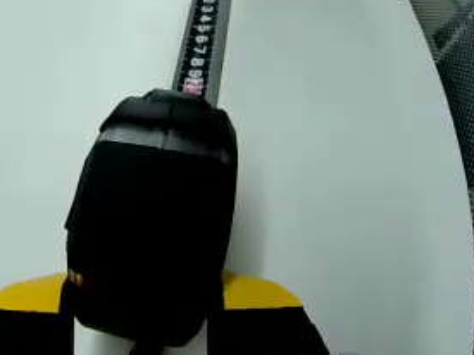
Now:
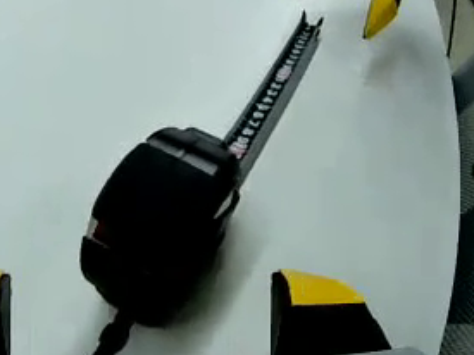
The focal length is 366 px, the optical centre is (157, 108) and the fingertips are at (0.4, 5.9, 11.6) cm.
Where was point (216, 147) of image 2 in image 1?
[190, 107]
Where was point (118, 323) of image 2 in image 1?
[141, 348]
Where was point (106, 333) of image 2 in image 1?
out of view
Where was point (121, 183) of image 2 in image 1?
[96, 199]
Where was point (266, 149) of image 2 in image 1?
[224, 72]
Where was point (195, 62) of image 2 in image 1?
[108, 2]
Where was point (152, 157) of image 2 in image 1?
[127, 156]
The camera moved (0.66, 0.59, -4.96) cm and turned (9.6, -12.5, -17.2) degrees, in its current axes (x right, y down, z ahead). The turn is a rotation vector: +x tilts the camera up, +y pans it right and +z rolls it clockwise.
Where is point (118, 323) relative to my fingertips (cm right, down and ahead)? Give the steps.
In image 1: (141, 348)
Lens distortion: significant, but it mostly cancels in the depth
With the camera's turn undone = (141, 348) rotated by (-9.6, 12.5, 17.2) degrees = (134, 438)
Shift in y = 438 − 323 = 115 px
Pixels from centre = 438 − 108 = 330 px
Depth = (focal length × move down − pixels from centre × move ahead) ÷ shift = (366 × 0.59 − 330 × (-4.96)) ÷ 115 = (215.94 − (-1636.8)) ÷ 115 = 1852.74 ÷ 115 = 16.1 cm
Right of the camera ≈ -2.0 cm
Down from the camera ≈ 10.8 cm
From the fingertips = (right, down, depth) − fingertips = (-2.0, 10.8, 16.1) − (0.4, 5.9, 11.6) = (-2.4, 4.9, 4.5) cm
Would closing now pinch that exact spot? no
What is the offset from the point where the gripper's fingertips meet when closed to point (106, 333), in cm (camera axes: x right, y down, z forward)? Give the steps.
In image 1: out of view, so can't triangulate
Estimated depth ≈ 15.6 cm
Right of the camera ≈ -2.5 cm
Down from the camera ≈ 11.2 cm
From the fingertips = (right, down, depth) − fingertips = (-2.5, 11.2, 15.6) − (0.4, 5.9, 11.6) = (-2.9, 5.3, 4.0) cm
Would closing now pinch that exact spot? no
